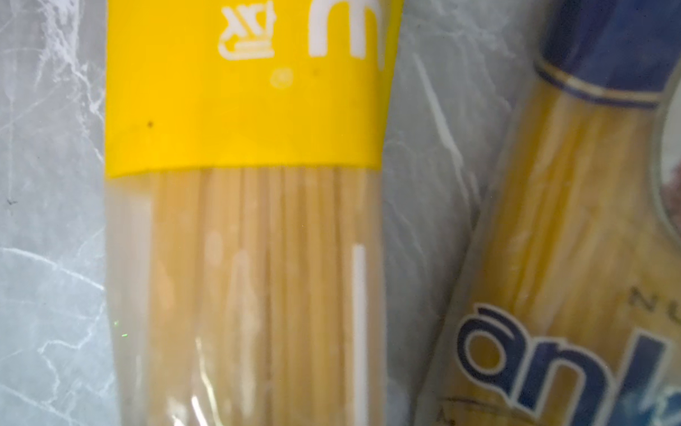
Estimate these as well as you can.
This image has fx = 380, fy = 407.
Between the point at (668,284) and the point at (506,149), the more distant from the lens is the point at (506,149).
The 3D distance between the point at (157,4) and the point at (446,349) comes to 4 in.
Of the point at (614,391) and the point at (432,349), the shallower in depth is the point at (614,391).
